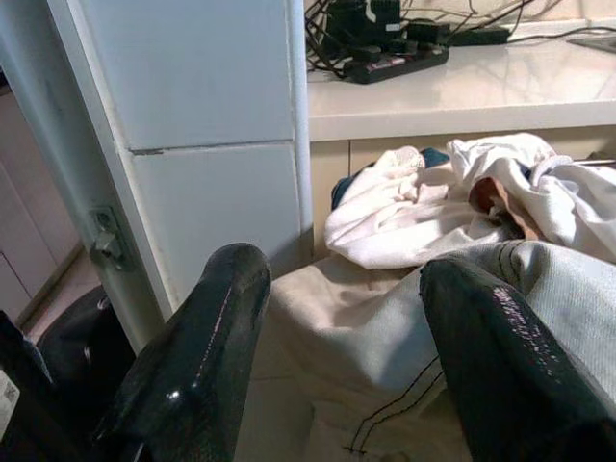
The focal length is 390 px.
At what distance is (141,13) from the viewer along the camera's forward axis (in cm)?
23.4

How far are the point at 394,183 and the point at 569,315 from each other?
0.762 ft

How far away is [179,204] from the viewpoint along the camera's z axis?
1.029 feet

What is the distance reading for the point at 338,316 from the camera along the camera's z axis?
210mm

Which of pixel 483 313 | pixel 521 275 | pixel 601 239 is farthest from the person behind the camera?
pixel 601 239

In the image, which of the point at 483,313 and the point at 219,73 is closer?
the point at 483,313

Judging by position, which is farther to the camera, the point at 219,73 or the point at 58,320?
the point at 58,320

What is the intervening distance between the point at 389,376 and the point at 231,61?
21.1 cm

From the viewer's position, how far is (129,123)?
272 mm

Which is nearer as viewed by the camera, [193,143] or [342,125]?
[193,143]

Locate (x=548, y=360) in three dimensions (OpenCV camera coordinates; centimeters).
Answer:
(3.7, 2.0, 6.1)

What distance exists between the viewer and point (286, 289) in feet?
0.808

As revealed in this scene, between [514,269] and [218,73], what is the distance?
0.213 metres

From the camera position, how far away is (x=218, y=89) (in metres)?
0.264

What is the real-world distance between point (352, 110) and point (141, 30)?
16.64 inches

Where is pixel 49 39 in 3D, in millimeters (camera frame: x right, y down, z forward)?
(-153, -112, 229)

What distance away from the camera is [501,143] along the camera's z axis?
1.235 feet

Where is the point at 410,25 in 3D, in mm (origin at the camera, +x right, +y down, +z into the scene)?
(213, -440, 833)

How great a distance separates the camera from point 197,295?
0.243 ft

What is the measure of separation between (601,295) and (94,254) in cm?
33.2

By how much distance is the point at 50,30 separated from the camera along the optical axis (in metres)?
0.226

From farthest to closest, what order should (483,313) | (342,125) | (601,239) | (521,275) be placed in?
1. (342,125)
2. (601,239)
3. (521,275)
4. (483,313)

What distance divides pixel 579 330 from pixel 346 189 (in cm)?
21.4
